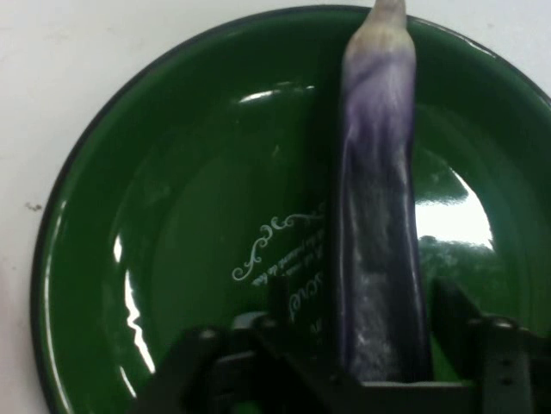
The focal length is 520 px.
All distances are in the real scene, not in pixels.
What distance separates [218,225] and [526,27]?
0.577 ft

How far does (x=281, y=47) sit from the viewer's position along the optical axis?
8.79 inches

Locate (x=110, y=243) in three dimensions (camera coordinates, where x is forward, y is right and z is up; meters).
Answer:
(0.212, -0.067, -0.015)

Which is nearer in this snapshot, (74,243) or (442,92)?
(74,243)

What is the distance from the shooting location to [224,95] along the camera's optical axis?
22.9 centimetres

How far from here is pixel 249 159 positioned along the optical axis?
0.765 ft

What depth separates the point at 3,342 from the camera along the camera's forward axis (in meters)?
0.218

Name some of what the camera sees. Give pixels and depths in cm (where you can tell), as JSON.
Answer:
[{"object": "eggplant", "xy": [379, 242]}, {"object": "shiny green plate", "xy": [172, 216], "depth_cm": 22.6}]

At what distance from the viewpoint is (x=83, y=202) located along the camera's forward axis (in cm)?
20.0

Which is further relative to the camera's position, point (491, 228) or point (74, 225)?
point (491, 228)

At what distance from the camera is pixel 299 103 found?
0.783ft

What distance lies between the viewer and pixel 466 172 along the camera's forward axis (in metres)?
0.233

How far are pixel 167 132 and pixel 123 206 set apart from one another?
36mm

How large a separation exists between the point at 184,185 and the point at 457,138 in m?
0.124

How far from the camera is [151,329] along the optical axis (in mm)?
214

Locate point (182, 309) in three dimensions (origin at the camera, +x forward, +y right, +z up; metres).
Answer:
(0.217, -0.039, -0.043)

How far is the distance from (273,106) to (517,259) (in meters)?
0.125
